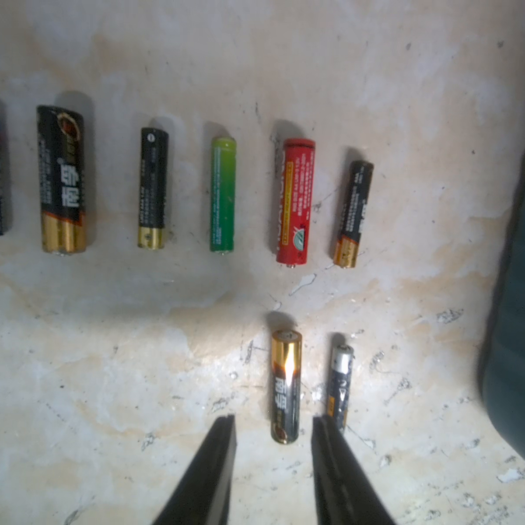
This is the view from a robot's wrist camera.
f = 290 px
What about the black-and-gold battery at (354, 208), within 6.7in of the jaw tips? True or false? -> True
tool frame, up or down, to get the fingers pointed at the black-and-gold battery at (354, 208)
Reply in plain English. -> For pointing at the black-and-gold battery at (354, 208), the required vertical shift in the gripper's frame is up.
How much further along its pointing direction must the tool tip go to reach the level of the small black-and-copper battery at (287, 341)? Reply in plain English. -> Along the tool axis, the small black-and-copper battery at (287, 341) sits beyond the tool tip by 1.5in.
